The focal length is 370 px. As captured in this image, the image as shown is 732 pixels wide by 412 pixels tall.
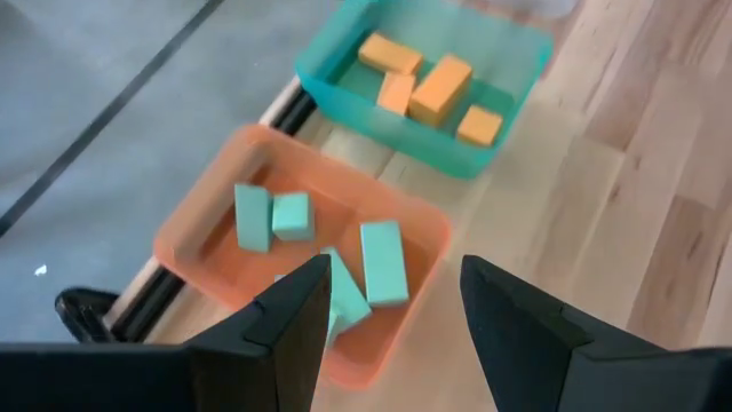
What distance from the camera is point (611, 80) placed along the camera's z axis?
0.35 meters

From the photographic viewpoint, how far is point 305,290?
8.1 cm

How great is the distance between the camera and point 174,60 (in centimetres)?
153.1

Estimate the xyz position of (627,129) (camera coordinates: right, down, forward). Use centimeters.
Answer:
(23.0, -7.1, 32.7)

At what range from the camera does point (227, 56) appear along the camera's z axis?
1.52 metres

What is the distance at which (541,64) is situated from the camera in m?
0.29

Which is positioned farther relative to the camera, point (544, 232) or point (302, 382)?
point (544, 232)

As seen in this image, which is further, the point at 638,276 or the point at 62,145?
the point at 62,145

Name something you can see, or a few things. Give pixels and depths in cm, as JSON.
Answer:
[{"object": "teal tray", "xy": [464, 158], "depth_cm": 28.5}, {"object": "orange tray", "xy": [207, 245], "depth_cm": 31.7}]

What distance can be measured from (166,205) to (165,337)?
111.3 cm

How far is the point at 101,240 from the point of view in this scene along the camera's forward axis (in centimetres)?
124.3

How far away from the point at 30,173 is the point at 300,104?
1.56 metres

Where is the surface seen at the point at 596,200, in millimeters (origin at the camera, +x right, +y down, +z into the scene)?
(189, -7, 306)

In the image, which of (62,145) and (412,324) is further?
(62,145)

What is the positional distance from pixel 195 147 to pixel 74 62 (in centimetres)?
75.9

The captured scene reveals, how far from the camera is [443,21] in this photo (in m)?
0.34

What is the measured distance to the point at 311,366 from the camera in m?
0.08

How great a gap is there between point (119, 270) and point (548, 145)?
1319 millimetres
